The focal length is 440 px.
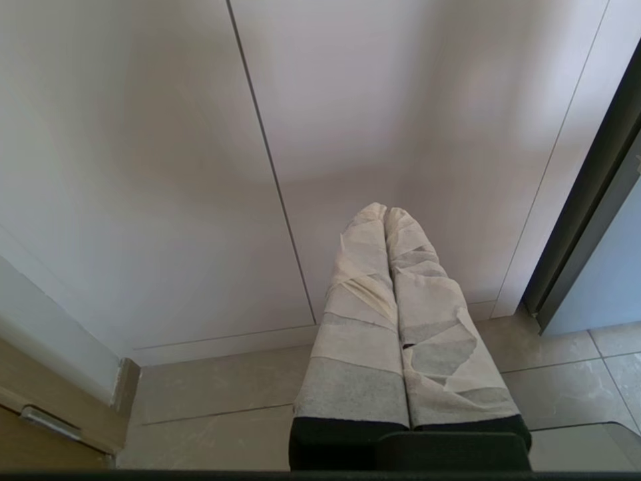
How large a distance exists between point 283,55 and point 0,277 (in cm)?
57.9

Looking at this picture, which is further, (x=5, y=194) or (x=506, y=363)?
(x=506, y=363)

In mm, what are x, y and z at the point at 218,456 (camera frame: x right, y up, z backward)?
(-229, -486, -998)

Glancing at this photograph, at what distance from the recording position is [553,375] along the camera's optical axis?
3.440 feet

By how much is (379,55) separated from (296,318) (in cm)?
65.0

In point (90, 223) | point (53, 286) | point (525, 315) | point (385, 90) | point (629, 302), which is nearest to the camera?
point (385, 90)

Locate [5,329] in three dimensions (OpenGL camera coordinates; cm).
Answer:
(-49.9, -14.1, -72.4)

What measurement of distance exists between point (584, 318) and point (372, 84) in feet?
2.684

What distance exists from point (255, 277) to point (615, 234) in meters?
0.678

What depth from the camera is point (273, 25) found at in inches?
20.11

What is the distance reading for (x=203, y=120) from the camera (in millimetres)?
599

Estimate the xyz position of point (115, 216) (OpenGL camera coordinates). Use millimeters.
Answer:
(-323, 38, -712)

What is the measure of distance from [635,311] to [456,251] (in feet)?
1.724

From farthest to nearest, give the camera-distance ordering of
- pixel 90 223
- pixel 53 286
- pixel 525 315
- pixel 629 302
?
pixel 525 315
pixel 629 302
pixel 53 286
pixel 90 223

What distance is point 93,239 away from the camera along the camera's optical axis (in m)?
0.744

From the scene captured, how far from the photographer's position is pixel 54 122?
0.575 m

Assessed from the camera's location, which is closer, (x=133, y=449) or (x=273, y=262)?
(x=273, y=262)

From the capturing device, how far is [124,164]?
639 mm

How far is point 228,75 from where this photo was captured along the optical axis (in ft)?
1.815

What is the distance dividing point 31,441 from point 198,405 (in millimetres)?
372

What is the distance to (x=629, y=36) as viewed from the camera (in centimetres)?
56.2

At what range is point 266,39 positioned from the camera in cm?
52.3

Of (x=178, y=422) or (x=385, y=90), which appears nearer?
(x=385, y=90)
